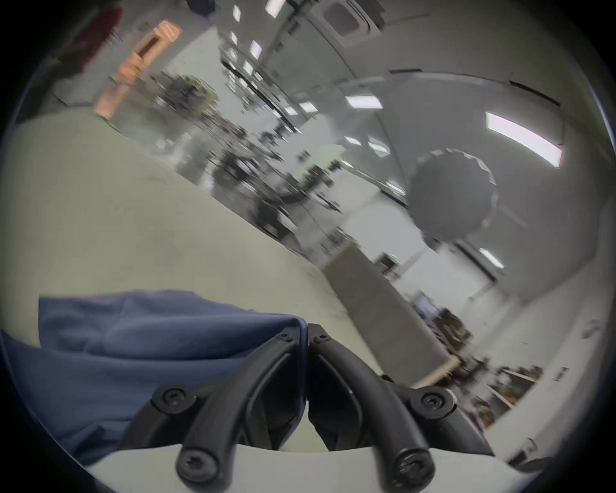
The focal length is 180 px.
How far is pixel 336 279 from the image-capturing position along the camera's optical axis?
133.4cm

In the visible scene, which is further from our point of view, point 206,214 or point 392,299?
point 392,299

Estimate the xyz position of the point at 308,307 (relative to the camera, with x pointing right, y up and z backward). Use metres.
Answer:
(0.001, -0.265, -0.780)

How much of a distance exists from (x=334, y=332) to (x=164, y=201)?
2.814 ft

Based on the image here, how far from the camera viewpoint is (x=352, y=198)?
3084 mm

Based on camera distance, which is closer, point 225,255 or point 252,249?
point 225,255

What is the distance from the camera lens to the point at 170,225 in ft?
1.430

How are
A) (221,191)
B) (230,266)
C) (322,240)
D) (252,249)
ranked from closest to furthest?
(230,266), (252,249), (221,191), (322,240)

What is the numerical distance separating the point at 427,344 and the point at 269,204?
96.59 inches

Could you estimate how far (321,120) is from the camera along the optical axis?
539.9 cm

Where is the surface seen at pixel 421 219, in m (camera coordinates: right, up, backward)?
(0.989, 0.246, -1.384)

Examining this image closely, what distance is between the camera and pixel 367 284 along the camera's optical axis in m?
1.170

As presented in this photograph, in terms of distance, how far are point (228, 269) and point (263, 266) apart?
0.720 feet

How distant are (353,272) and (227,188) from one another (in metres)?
2.622

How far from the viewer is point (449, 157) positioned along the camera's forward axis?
3.645ft

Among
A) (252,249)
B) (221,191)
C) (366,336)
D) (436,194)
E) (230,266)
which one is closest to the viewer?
(230,266)

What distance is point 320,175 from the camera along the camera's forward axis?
257.2 cm

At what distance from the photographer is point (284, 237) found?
2.913 meters

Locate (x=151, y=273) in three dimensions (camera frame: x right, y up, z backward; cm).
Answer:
(-32.5, -5.3, -28.4)

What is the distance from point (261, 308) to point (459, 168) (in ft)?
5.586

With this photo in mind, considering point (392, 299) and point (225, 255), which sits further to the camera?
point (392, 299)

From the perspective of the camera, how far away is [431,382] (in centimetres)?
65.9

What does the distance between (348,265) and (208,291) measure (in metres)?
1.079
